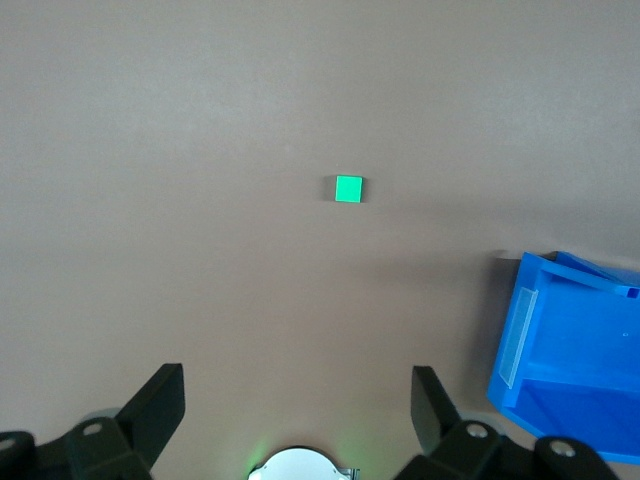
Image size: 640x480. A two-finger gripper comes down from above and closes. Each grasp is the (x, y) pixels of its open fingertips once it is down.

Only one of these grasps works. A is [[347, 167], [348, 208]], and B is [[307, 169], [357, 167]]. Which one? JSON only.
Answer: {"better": "A", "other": "slips"}

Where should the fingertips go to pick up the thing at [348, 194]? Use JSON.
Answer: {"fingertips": [[329, 187], [367, 188]]}

